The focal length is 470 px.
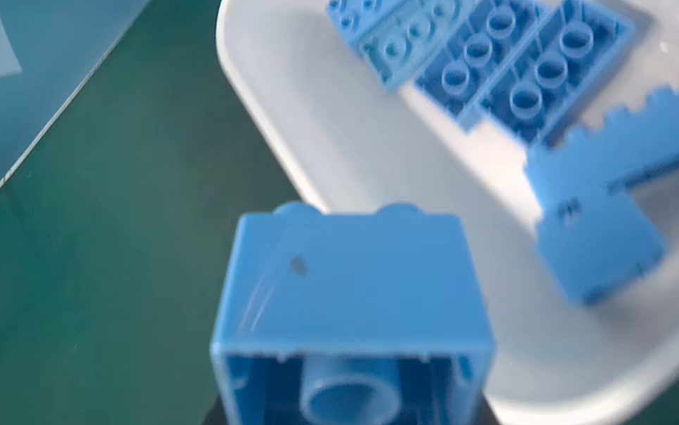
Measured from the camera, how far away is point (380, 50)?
0.253 metres

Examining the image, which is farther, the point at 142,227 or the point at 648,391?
the point at 142,227

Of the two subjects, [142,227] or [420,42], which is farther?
[142,227]

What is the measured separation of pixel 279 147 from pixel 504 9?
4.81 inches

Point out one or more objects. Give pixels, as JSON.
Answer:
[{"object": "blue brick", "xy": [350, 289]}]

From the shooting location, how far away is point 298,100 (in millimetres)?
237

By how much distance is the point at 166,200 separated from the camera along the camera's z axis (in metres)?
0.330

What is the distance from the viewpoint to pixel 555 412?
147 millimetres

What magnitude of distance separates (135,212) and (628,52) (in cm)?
31.5

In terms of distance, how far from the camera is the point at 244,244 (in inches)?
2.85

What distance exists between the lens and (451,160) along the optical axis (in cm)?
23.6

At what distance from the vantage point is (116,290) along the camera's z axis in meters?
0.336

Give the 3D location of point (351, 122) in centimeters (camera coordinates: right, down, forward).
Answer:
(0.6, -4.6, 25.0)

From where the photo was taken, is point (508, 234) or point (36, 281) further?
point (36, 281)

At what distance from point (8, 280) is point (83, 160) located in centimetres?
11.0

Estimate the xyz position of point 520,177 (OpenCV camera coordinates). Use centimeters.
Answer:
(8.4, -1.7, 22.2)

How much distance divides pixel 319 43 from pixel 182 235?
15.0cm

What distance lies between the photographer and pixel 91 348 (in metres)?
0.337
